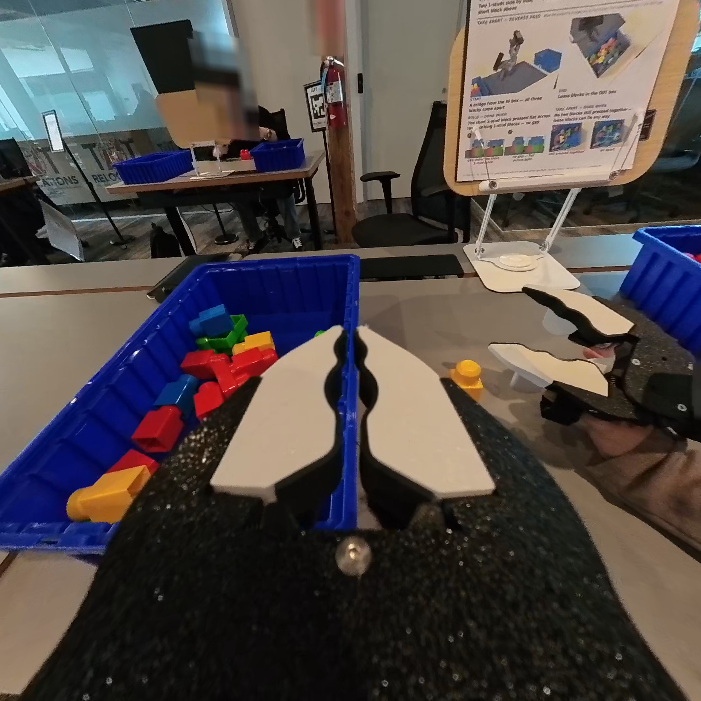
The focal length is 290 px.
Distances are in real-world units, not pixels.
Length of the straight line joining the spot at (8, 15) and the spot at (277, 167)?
149.7 inches.
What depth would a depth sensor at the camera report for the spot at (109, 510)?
9.8 inches.
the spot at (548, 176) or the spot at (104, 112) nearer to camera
The spot at (548, 176).
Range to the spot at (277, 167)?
65.0 inches.
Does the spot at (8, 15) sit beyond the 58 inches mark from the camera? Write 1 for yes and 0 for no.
1
